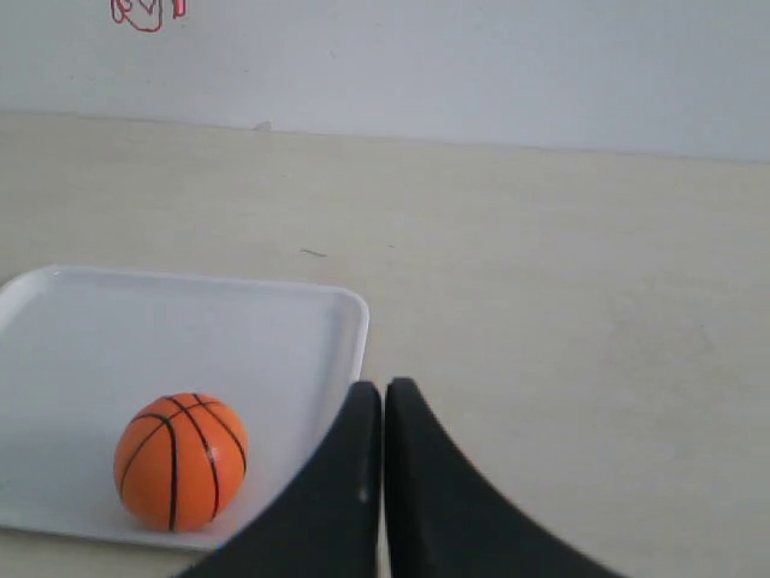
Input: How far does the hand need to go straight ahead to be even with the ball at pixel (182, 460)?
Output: About 11.1 centimeters, forward only.
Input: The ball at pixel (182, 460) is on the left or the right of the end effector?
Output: Left for the ball at pixel (182, 460).
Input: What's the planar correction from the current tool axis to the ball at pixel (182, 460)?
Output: Move 8.5 centimeters to the left and 9.7 centimeters down.
